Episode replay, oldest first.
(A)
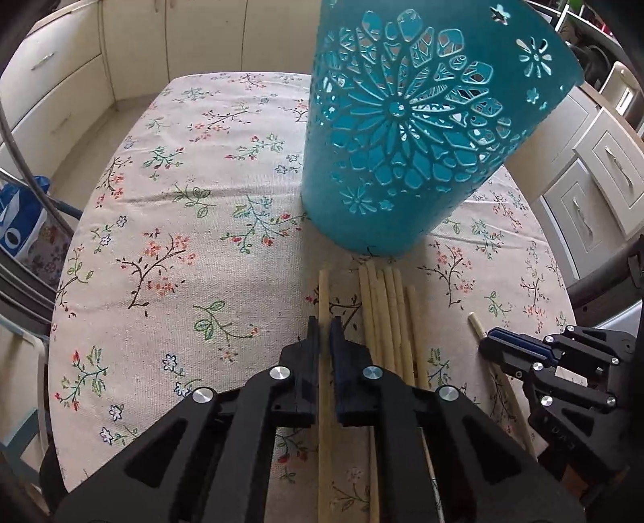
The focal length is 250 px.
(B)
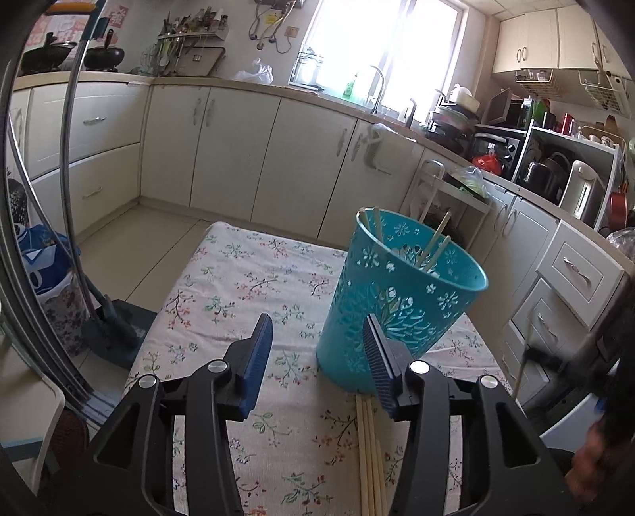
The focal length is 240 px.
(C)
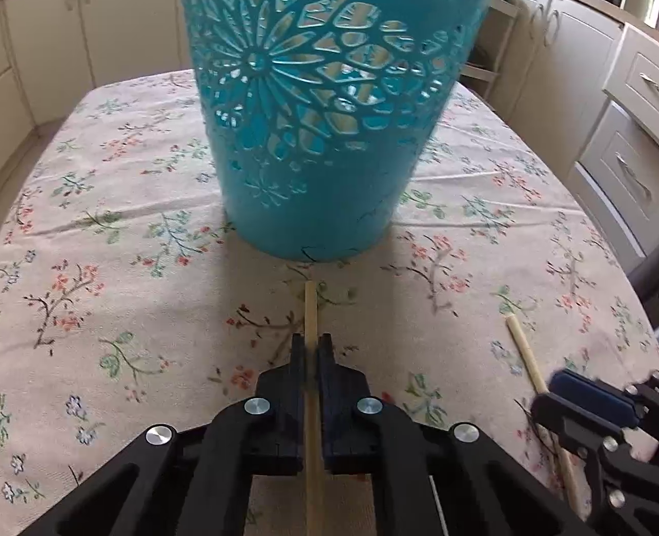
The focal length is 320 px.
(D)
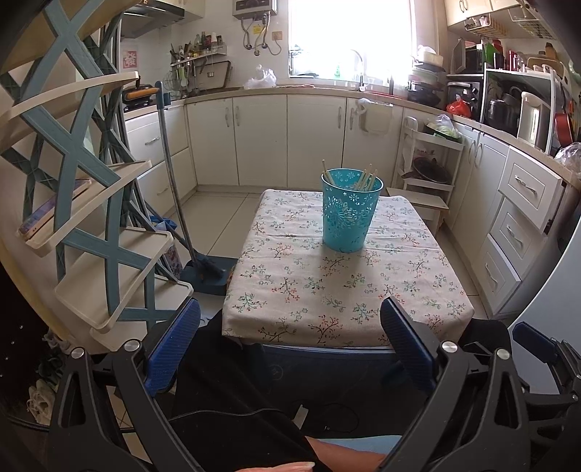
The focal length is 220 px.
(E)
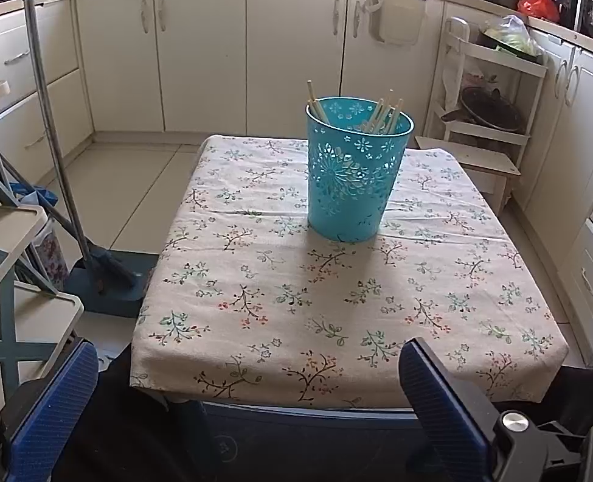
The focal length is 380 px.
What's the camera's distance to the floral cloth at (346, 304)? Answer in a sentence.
That's 413 millimeters.
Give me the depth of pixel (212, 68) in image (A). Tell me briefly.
800 millimeters from the camera.
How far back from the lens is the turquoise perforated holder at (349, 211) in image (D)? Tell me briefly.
Looks like 436 millimeters.
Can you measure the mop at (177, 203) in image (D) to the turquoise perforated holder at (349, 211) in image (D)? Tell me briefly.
About 544 millimeters.
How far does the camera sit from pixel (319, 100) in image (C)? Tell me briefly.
Close to 86 millimeters.
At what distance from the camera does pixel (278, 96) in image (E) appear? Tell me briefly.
Around 1443 millimeters.
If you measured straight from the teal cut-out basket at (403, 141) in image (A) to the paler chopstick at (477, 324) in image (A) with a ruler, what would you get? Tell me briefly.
About 141 millimeters, straight-line.
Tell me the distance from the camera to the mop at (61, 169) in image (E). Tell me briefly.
Roughly 605 millimeters from the viewpoint.
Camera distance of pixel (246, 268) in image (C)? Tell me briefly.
Somewhere near 154 millimeters.
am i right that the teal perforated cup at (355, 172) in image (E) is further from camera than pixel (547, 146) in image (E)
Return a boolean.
false
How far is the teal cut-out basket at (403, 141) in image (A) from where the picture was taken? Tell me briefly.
Looks like 83 millimeters.
